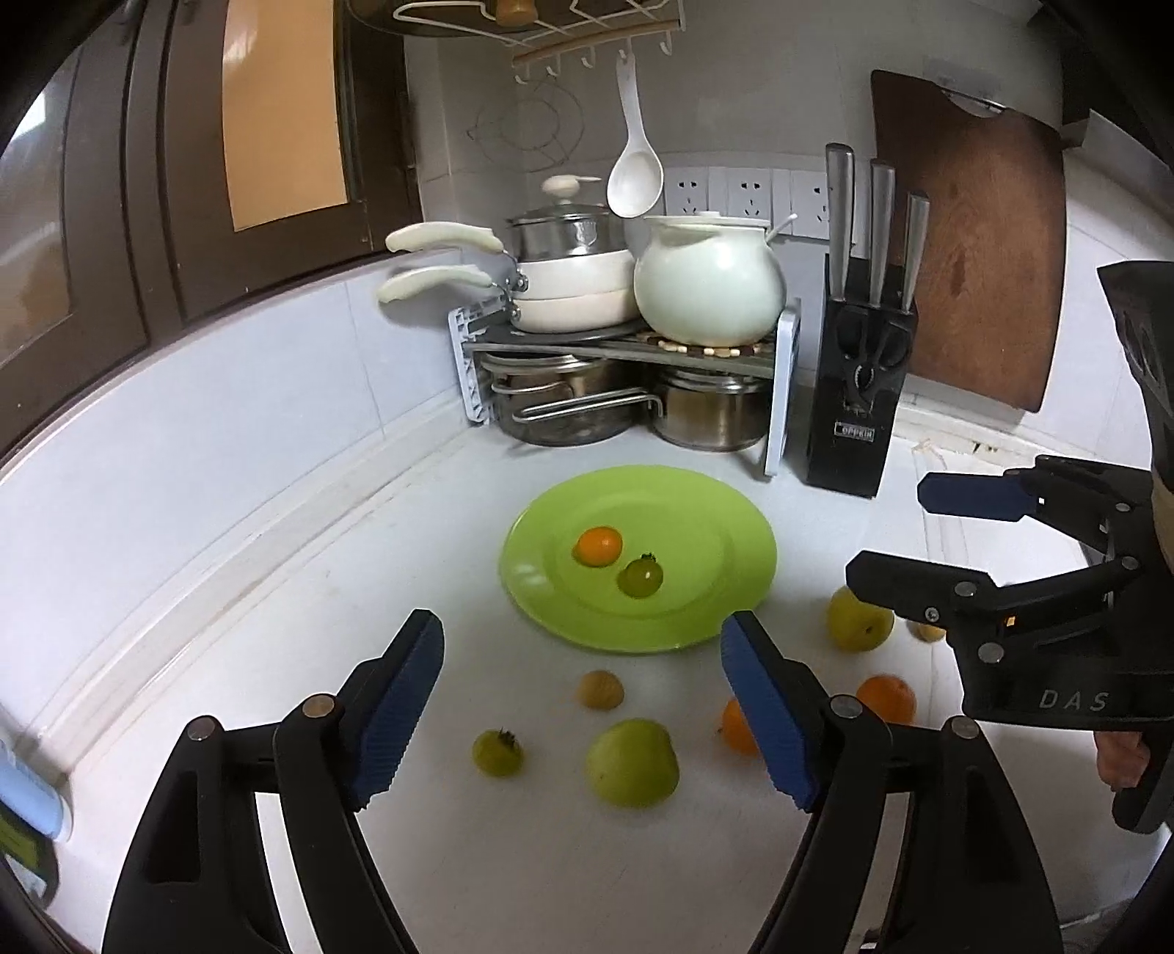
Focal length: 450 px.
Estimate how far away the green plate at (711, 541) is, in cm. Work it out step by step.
Actual size ≈ 21.9 cm
Edges: (500, 559), (775, 559)
Size in the image = 775 - 500 = 275 px
Distance = focal length · actual size / size in the image = 450 · 21.9 / 275 = 35.8 cm
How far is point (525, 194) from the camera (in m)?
0.502
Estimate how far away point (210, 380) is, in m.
0.301
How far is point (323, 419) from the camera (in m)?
0.429
